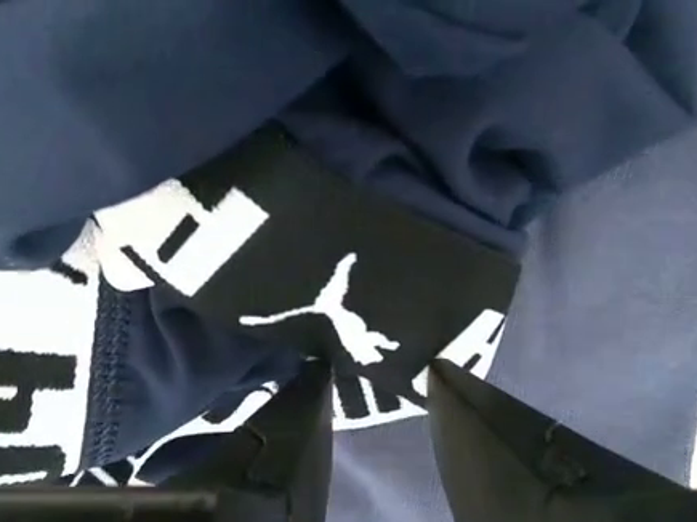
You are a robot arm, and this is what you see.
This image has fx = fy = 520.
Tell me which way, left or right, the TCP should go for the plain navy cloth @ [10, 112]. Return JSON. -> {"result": "left"}
